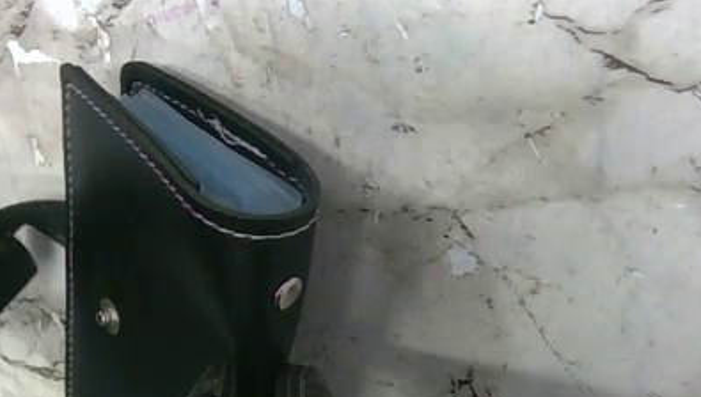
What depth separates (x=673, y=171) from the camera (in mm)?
124

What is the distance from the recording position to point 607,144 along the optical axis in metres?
0.129

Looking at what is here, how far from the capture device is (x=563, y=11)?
0.128 metres

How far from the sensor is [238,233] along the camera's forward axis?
0.406 ft

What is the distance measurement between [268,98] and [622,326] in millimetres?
82

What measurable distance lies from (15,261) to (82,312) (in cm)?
3.0

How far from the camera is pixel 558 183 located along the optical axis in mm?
134

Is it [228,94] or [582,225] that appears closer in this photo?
[582,225]

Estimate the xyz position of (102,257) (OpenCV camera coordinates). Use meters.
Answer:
(-0.055, 0.013, 0.167)

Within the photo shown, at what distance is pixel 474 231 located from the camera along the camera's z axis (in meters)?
0.144

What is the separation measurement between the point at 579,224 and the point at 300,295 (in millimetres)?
49

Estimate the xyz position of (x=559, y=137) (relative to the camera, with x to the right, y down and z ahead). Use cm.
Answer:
(3.5, -1.0, 13.3)

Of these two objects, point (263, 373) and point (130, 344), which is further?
point (130, 344)

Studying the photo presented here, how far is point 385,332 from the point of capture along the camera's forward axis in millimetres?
159

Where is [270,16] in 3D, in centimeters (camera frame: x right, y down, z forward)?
(-1.6, -3.6, 15.8)

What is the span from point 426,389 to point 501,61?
66 millimetres

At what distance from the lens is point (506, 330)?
144 mm

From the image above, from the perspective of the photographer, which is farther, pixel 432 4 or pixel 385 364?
pixel 385 364

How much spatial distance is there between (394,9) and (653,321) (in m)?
0.071

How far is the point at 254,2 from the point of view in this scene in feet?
0.525

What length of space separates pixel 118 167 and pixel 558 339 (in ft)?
0.294
